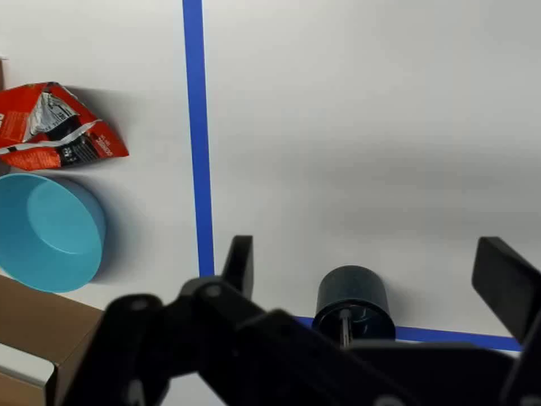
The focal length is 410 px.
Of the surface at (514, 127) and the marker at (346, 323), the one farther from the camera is the marker at (346, 323).
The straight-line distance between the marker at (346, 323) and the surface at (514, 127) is 0.312 metres.
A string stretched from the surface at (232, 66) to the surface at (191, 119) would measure 0.085 metres.
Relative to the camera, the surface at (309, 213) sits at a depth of 0.548 metres.
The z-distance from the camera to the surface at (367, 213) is 0.533 metres.
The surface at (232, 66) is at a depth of 0.491 metres.
